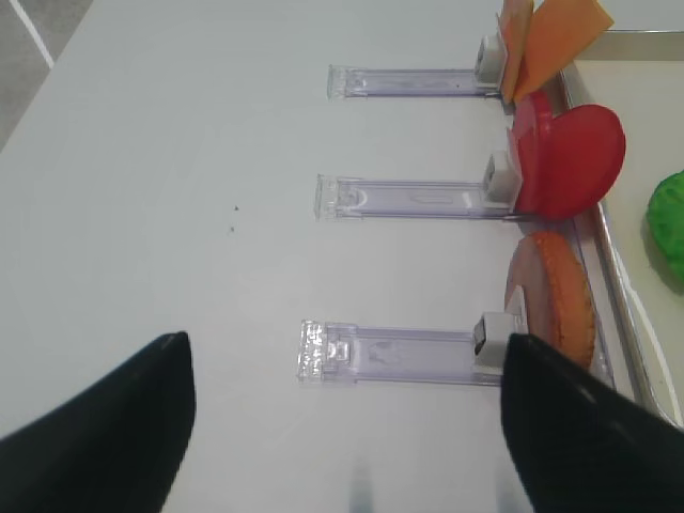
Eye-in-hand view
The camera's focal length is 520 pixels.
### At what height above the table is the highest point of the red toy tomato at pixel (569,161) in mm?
It reaches 78mm.

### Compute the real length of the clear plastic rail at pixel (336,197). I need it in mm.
I'd put the clear plastic rail at pixel (336,197) at 130mm.

